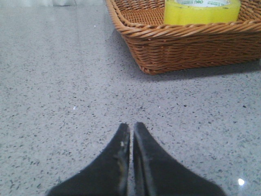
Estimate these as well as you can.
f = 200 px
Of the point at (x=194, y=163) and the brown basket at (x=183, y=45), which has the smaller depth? The point at (x=194, y=163).
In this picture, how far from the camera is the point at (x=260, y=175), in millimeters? About 144 mm.
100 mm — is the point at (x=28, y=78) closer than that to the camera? No.
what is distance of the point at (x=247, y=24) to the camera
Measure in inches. About 8.2 in.
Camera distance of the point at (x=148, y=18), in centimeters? About 42.3 cm.
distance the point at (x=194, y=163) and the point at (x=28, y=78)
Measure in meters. About 0.217 m.
